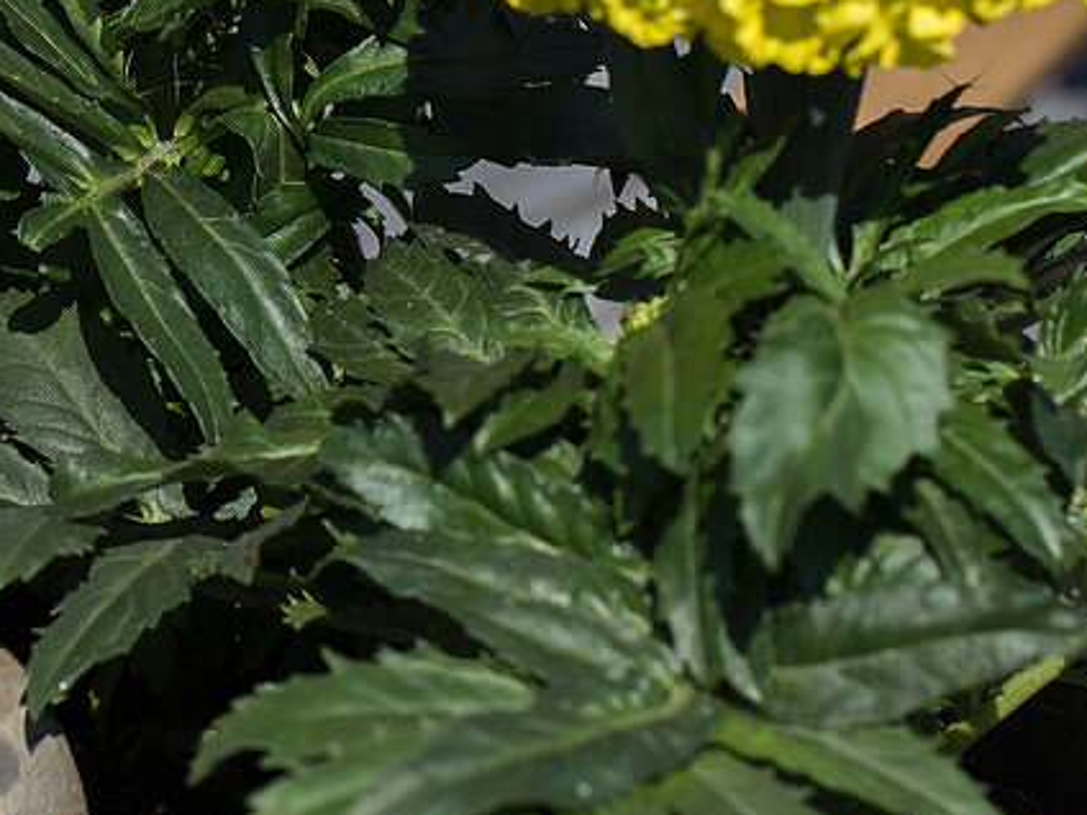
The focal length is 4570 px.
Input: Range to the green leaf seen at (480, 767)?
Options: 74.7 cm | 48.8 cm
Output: 48.8 cm
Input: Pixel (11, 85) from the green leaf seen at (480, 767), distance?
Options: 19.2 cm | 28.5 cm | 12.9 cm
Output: 12.9 cm
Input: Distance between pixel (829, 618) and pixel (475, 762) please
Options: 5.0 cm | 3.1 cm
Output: 5.0 cm
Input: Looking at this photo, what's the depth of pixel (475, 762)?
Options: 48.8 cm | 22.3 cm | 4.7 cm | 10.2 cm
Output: 48.8 cm
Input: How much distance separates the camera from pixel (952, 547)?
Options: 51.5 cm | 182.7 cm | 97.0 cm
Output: 51.5 cm
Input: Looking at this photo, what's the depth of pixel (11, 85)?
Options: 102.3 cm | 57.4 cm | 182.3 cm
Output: 57.4 cm
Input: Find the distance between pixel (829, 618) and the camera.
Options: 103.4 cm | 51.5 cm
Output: 51.5 cm
